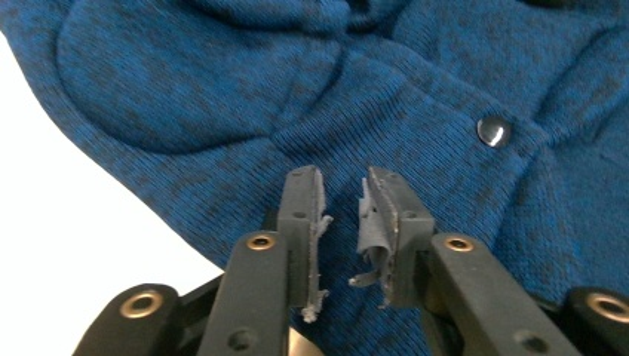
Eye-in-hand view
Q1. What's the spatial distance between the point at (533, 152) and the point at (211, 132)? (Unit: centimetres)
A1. 11.9 cm.

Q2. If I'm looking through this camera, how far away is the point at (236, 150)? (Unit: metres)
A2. 0.109 m.

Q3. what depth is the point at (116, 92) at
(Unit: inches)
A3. 4.9 in.

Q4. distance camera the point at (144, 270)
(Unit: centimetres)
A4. 11.9 cm.

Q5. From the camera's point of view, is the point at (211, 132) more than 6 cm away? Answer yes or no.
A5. Yes.

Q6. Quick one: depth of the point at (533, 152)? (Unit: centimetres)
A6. 11.9 cm.

